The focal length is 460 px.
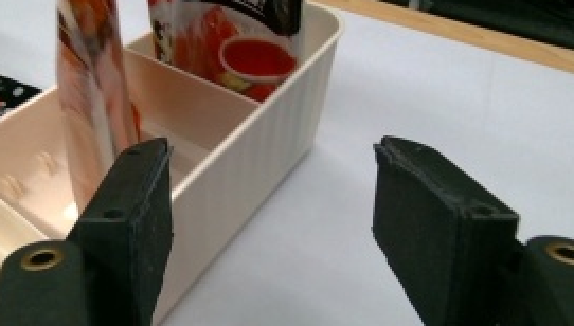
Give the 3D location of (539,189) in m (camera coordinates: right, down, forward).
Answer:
(0.159, 0.016, 0.312)

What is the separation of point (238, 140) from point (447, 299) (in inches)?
5.03

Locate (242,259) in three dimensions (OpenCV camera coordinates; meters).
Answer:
(-0.025, 0.053, 0.256)

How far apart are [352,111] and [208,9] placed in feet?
0.482

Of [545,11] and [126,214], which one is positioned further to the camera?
[545,11]

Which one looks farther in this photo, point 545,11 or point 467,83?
point 545,11

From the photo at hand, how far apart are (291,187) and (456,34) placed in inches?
11.06

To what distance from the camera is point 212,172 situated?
0.186m

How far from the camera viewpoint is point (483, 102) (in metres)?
0.371

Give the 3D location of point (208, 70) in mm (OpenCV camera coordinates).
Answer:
(-46, -54, 264)

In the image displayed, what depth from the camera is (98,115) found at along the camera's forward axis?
0.129 metres

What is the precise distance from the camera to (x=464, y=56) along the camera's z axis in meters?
0.412

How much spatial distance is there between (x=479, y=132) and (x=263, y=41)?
19.1cm

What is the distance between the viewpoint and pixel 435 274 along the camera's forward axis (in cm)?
8.2

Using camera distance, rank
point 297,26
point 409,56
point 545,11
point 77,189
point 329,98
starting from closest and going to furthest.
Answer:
point 77,189 < point 297,26 < point 329,98 < point 409,56 < point 545,11

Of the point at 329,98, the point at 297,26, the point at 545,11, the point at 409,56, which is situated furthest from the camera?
the point at 545,11

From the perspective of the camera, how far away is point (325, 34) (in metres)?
0.275

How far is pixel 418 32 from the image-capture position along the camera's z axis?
1.428ft

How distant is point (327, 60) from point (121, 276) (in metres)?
0.203

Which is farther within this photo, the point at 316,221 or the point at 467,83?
the point at 467,83

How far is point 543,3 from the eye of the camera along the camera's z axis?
1944 mm

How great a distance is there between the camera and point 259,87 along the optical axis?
0.805ft
